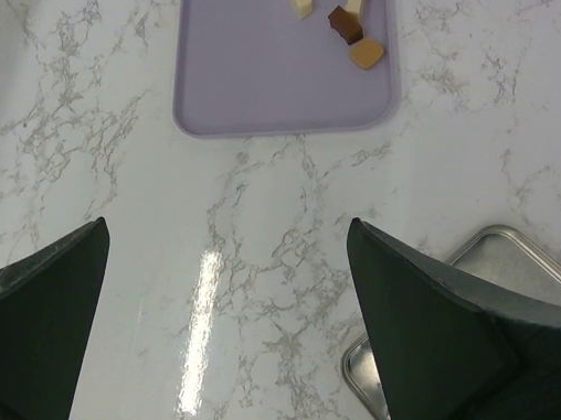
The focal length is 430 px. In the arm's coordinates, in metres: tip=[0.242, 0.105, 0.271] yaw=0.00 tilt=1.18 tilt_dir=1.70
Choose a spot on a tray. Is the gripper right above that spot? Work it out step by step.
Tray: pixel (258, 71)
Where the gripper would land: (312, 274)
Offset right in the picture ~ -0.041 m
Offset up in the picture ~ 0.208 m
Picture right, in the arm's axes = (cos(yaw), sin(yaw)) = (cos(0.00), sin(0.00)) = (1.000, 0.000)
Picture up, in the arm's axes = (-sin(yaw), cos(yaw)) = (0.000, 1.000)
Move = offset right * picture right + offset up * picture up = -0.041 * (1.000, 0.000) + 0.208 * (0.000, 1.000) = (-0.041, 0.208) m
Goal = tip + move = (0.242, 0.105) + (-0.041, 0.208) = (0.201, 0.313) m
Distance to move = sqrt((-0.041)**2 + 0.208**2) = 0.212 m
Lined up (within 0.02 m)? 0.212 >= 0.02, so no
